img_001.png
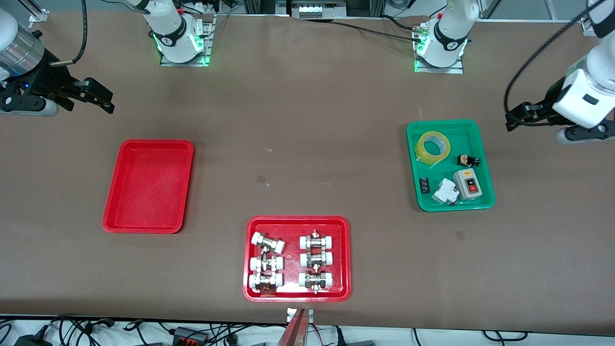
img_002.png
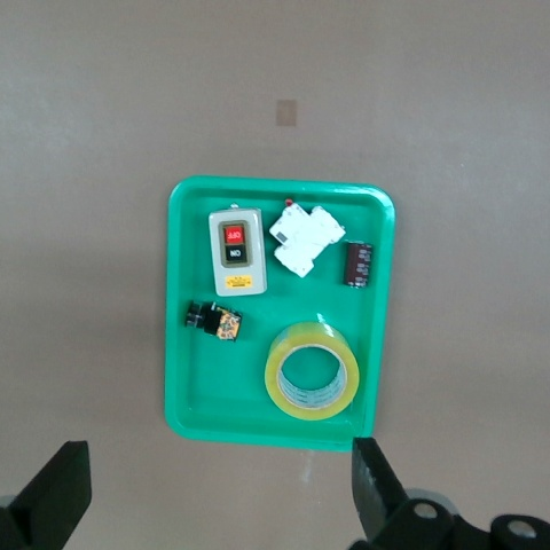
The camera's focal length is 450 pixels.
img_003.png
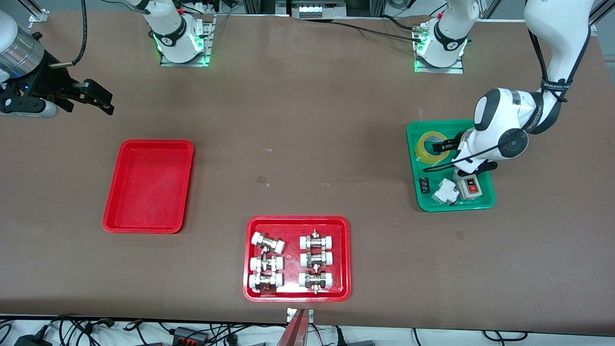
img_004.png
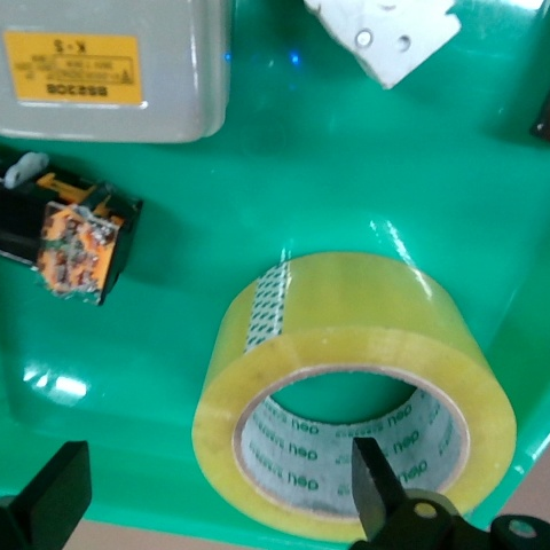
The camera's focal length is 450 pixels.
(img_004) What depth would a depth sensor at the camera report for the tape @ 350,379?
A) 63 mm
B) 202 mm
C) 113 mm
B
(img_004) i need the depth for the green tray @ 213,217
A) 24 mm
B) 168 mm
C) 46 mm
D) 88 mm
B
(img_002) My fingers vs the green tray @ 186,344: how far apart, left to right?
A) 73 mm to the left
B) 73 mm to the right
A
